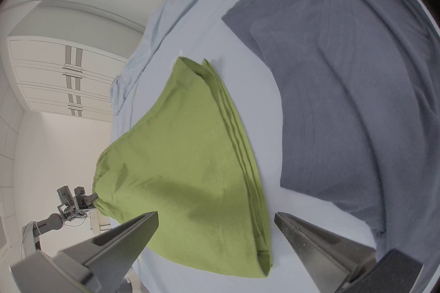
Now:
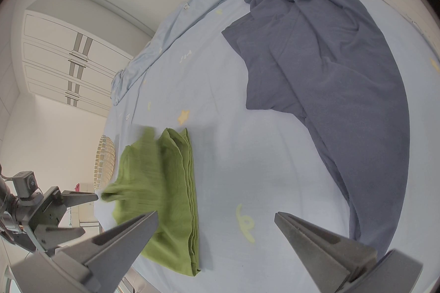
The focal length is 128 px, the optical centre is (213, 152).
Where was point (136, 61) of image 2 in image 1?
[128, 67]
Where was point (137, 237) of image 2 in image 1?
on the gripper
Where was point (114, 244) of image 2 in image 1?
on the gripper
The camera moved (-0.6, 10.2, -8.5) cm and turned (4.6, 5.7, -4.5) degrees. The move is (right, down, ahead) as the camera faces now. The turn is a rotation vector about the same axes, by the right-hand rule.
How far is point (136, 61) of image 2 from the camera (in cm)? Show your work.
Match in image 1: (128, 67)
Lens distortion: too large to triangulate
Depth by eye ≈ 61.4 cm
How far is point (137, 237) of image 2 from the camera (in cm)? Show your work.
Match in image 1: it moves with the camera, so can't triangulate
Depth by eye ≈ 6.1 cm
